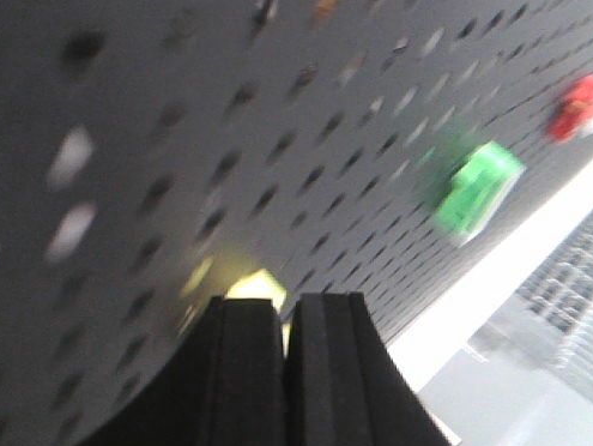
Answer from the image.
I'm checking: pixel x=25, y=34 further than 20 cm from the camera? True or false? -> False
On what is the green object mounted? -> On the dark perforated panel
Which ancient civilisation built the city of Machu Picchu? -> Machu Picchu was built by the Inca civilisation.
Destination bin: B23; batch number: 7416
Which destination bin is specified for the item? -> B23
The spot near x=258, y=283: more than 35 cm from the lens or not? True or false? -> False
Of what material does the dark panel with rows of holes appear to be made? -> Apparently metal
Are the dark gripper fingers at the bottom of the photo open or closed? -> Closed, or very nearly so
